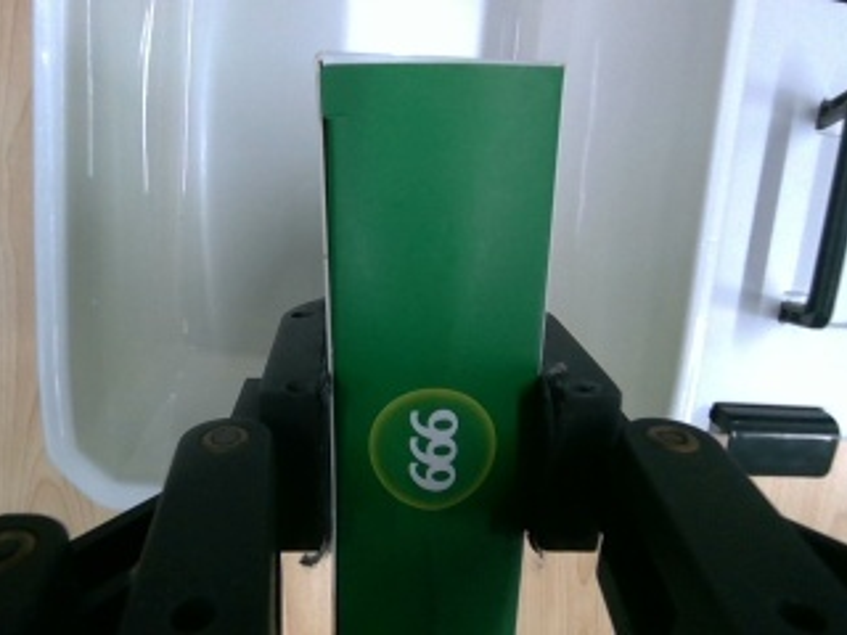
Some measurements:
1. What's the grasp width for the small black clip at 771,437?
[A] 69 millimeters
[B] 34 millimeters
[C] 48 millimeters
B
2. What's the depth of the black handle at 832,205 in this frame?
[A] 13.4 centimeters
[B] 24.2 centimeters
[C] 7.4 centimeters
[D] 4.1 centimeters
B
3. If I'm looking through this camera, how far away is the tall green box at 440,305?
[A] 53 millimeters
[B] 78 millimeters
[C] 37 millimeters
B
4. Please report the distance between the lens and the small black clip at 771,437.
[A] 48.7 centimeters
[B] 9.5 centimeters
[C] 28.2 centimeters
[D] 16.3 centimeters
C
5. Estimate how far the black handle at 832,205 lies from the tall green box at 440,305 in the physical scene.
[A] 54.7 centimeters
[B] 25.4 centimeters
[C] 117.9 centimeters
B
